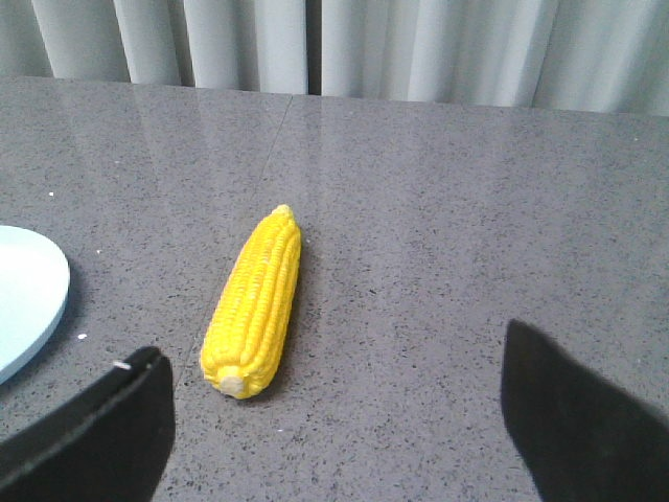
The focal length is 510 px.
Is the plate located at 33,264 beyond where the jaws end up after a 50 cm advance along their pointing direction? Reply YES or NO.

NO

Before grasping the corn located at 243,347, should you move the gripper right? Reply YES or NO.

NO

left or right to line up w/ the plate located at 33,264?

It's left for the plate located at 33,264.

